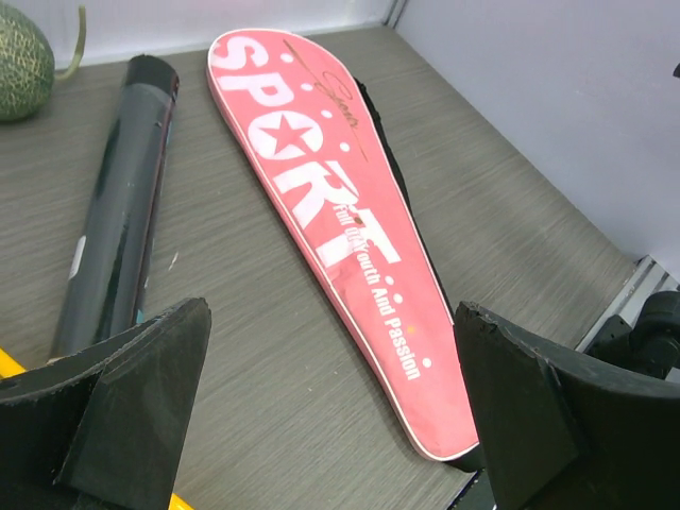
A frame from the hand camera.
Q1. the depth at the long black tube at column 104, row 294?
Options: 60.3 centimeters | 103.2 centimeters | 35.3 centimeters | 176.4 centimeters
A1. 35.3 centimeters

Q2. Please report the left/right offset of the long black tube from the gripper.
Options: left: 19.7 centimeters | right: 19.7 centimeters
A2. left: 19.7 centimeters

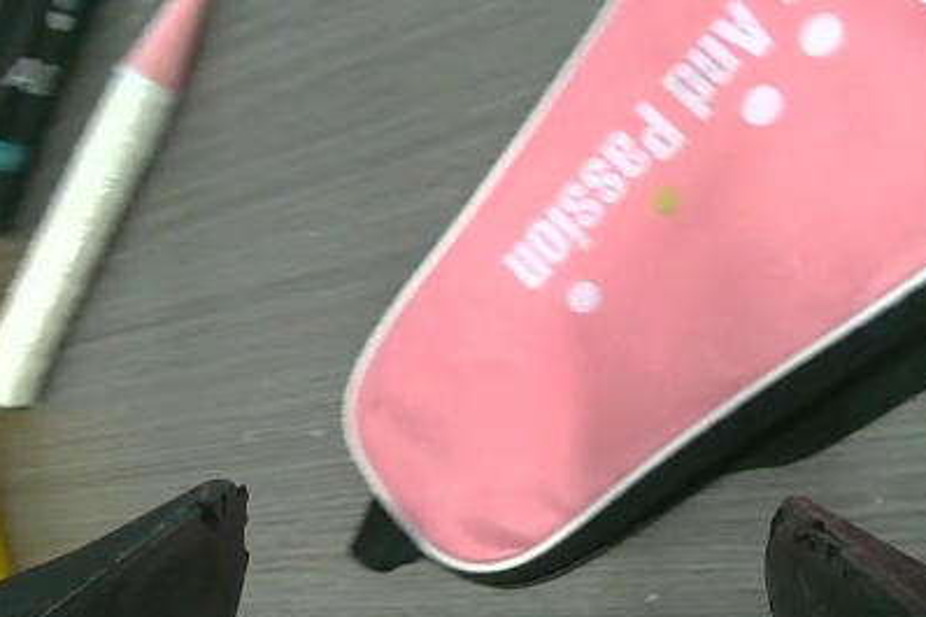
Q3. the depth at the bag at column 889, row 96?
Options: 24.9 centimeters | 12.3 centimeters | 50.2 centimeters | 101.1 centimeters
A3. 24.9 centimeters

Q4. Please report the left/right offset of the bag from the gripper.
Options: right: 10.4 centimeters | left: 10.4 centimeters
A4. right: 10.4 centimeters

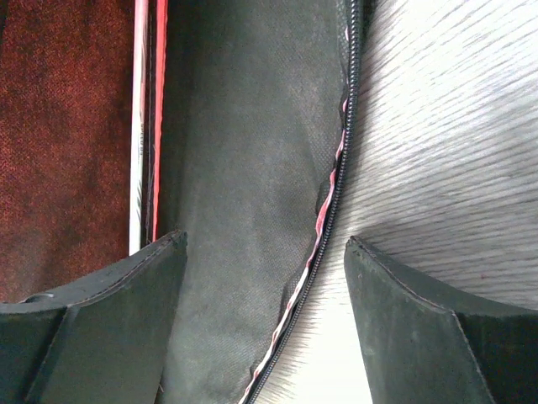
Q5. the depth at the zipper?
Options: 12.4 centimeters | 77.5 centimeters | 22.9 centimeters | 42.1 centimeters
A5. 12.4 centimeters

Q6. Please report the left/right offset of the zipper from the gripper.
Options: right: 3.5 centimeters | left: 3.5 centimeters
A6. right: 3.5 centimeters

